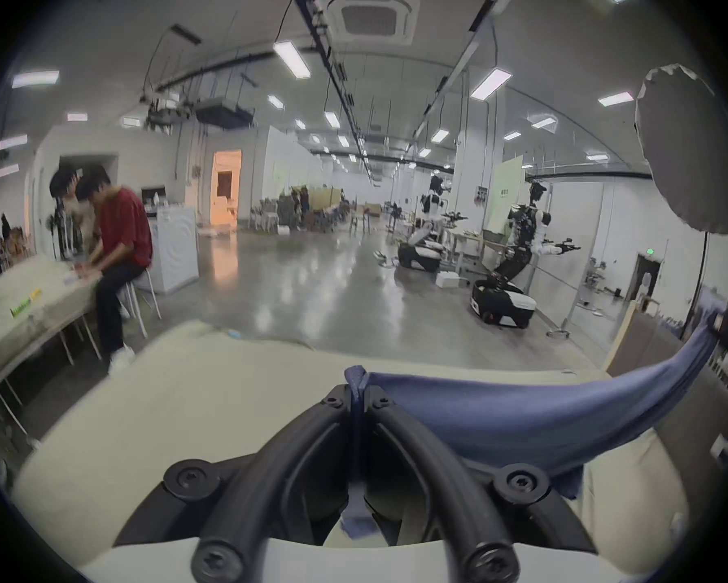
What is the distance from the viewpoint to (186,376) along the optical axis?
19.48 inches

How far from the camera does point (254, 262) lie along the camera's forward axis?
3.149 metres

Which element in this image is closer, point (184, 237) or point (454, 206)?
point (184, 237)

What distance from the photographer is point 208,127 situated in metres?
5.002

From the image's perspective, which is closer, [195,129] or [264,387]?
[264,387]

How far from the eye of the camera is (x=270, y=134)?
5266 mm

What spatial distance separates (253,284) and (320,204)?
189.92 inches

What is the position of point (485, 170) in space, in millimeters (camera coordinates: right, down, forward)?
(3069, -3013, 4801)

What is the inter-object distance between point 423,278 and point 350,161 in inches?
214.22

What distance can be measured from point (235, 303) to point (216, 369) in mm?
1554

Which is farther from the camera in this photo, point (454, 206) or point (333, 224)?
point (333, 224)

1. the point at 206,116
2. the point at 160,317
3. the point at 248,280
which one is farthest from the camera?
the point at 206,116

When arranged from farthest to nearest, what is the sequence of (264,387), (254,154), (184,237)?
(254,154), (184,237), (264,387)

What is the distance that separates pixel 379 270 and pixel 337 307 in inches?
58.85

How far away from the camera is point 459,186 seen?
16.807 feet

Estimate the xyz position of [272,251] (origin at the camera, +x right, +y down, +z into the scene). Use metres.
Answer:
(-1.621, -0.710, 3.832)

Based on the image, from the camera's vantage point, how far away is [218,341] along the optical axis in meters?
0.678

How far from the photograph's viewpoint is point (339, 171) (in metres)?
6.863

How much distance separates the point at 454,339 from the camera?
1869 millimetres

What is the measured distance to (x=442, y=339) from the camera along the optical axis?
1841mm

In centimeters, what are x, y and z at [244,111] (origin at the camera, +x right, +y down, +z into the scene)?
(-339.0, -514.0, 467.9)

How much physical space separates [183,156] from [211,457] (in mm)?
7941

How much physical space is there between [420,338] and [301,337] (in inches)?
36.94
